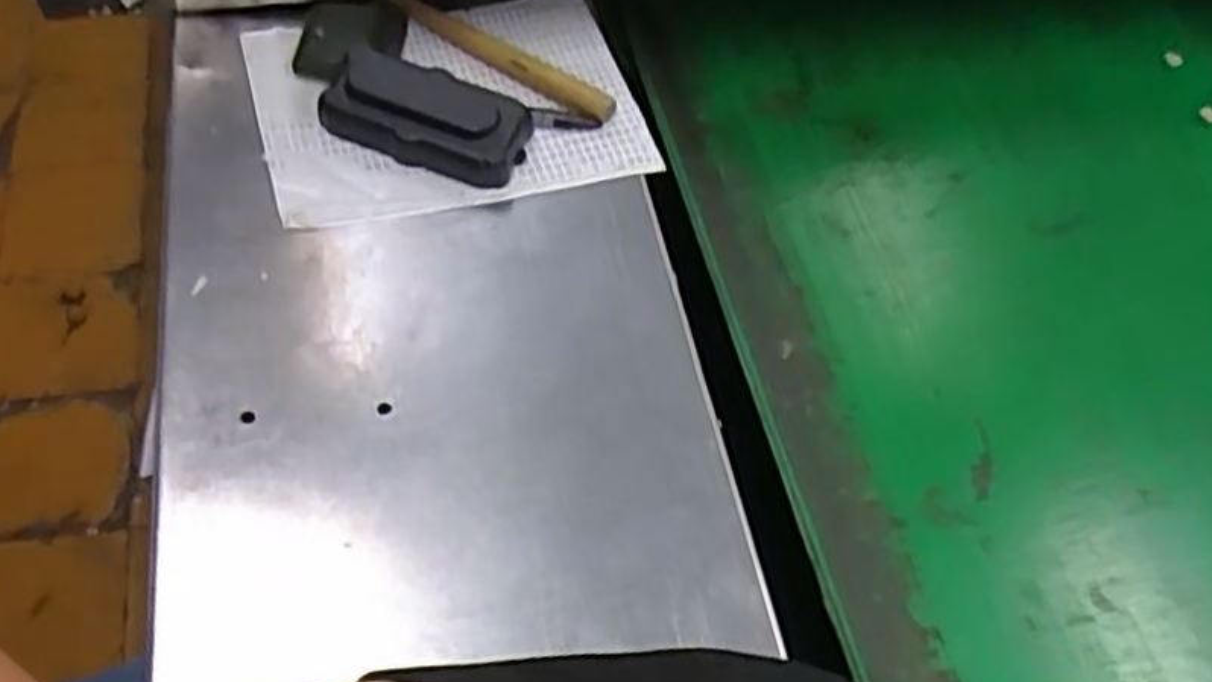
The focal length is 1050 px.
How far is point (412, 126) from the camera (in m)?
0.53
